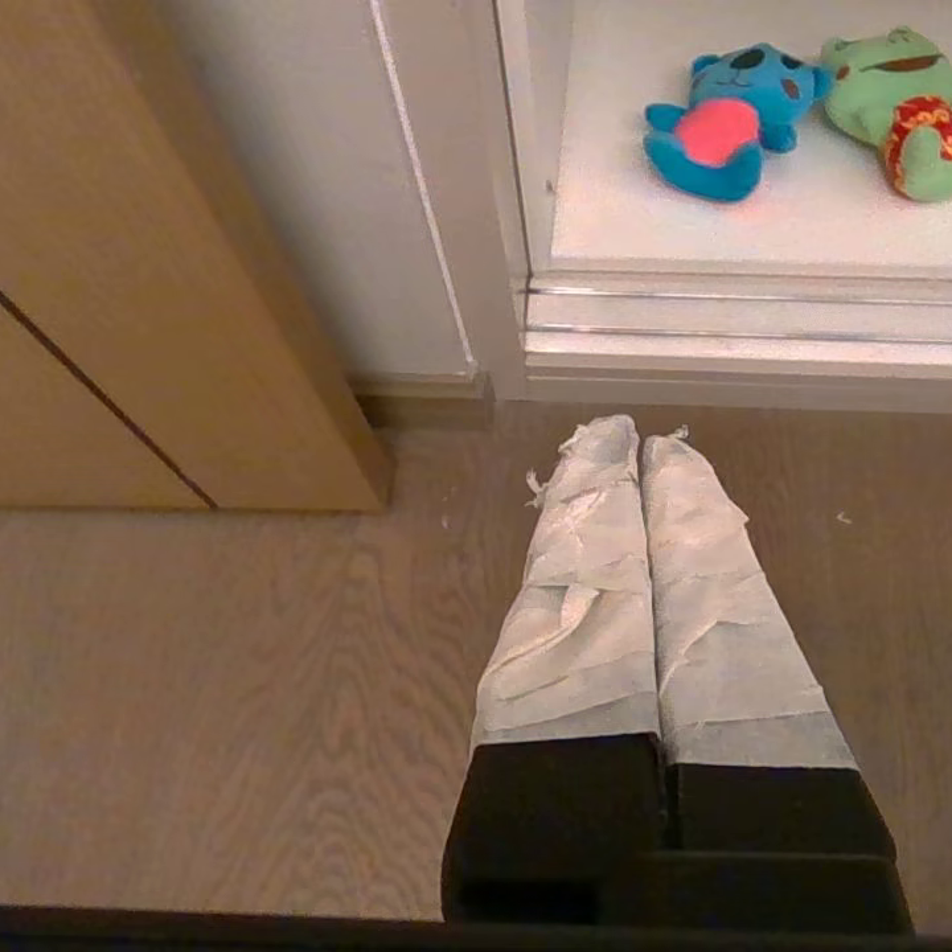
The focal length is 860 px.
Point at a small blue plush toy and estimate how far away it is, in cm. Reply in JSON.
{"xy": [755, 87], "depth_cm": 79.2}
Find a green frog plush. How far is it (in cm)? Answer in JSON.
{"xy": [897, 107], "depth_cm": 79.3}
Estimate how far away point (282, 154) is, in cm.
55.5
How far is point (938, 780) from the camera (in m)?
0.687
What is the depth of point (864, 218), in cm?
82.6
